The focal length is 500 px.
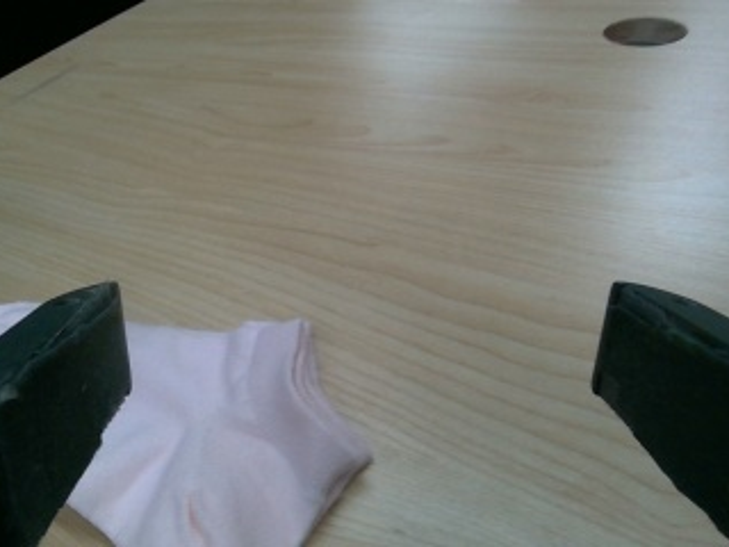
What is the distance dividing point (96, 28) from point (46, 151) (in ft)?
0.934

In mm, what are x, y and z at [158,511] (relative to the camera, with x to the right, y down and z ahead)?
(-66, 77, 153)

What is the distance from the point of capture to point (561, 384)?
0.576 feet

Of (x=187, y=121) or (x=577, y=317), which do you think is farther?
(x=187, y=121)

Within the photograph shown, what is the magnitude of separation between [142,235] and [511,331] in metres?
0.193

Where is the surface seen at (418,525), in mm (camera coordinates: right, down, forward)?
(16, 74, 147)

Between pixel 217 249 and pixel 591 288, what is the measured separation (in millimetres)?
169

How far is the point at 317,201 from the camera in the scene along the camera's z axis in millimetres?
263

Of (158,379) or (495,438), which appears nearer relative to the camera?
(495,438)

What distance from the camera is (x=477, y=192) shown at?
0.831 ft

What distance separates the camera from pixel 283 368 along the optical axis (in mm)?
187

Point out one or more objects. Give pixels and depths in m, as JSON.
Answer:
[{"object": "sock", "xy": [215, 450], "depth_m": 0.165}]

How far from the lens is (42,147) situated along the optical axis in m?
0.351

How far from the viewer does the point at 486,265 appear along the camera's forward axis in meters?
0.218

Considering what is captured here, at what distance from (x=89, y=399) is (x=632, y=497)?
148mm

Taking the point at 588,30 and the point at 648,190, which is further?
the point at 588,30

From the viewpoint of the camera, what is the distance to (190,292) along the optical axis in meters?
0.225

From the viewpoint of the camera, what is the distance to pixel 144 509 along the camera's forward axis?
0.155m
